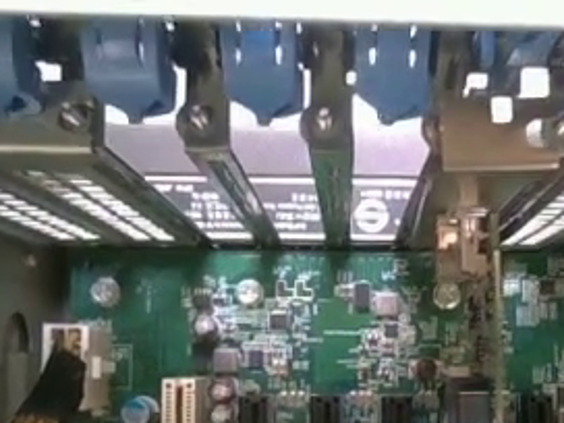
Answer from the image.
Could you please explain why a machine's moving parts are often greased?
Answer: Grease reduces friction and wear between the parts as they move.
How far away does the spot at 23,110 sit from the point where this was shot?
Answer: About 13.9 centimetres.
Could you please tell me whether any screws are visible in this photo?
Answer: Yes, there are screws.
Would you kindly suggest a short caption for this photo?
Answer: Inside a computer case
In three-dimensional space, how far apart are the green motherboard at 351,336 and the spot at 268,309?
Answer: About 2.6 centimetres.
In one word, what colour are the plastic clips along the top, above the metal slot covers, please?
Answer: Blue
